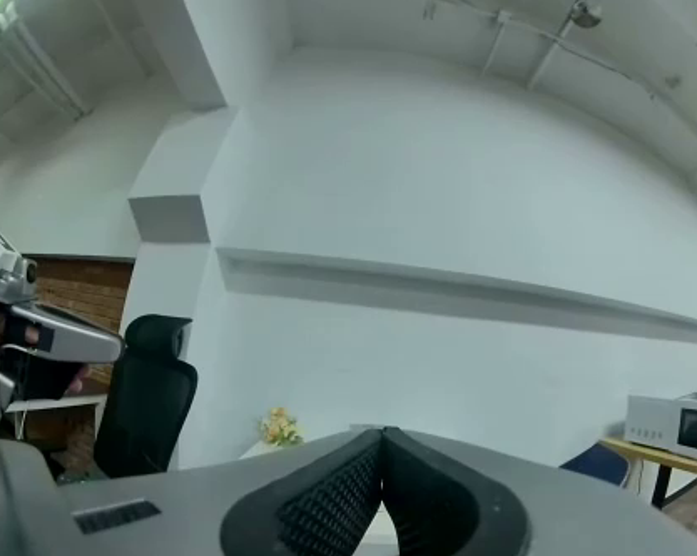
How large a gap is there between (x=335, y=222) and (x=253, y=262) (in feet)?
1.43

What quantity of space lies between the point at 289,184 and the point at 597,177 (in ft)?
5.97

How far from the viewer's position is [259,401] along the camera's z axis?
97.8cm

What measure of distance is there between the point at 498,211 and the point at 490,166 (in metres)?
0.27

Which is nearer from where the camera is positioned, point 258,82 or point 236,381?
point 236,381

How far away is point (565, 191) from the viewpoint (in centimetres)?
107.4

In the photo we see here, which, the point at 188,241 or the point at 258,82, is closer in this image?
the point at 188,241

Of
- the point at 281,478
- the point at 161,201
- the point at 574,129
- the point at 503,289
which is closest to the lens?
the point at 281,478

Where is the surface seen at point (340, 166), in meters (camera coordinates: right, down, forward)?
(-0.044, -0.509, 1.118)

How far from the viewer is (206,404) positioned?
95.0 centimetres

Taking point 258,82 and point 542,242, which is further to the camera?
point 258,82

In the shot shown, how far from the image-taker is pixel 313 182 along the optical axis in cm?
109.2

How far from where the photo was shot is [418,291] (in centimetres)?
109.2

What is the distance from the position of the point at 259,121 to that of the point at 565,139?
6.102 feet

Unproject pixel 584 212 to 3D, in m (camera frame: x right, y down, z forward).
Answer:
(1.267, -0.398, 1.033)

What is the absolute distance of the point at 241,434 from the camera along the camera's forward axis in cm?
93.6

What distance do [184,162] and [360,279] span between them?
35.70 inches

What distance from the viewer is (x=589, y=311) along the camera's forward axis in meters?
1.02

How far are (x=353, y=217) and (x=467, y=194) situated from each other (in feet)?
1.75

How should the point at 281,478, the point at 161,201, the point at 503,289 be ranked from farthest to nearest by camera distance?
the point at 503,289, the point at 161,201, the point at 281,478

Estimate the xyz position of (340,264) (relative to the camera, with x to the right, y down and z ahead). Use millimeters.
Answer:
(-35, -56, 1055)

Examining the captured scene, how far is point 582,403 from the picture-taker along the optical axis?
878 mm

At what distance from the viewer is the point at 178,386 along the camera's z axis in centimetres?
67.1
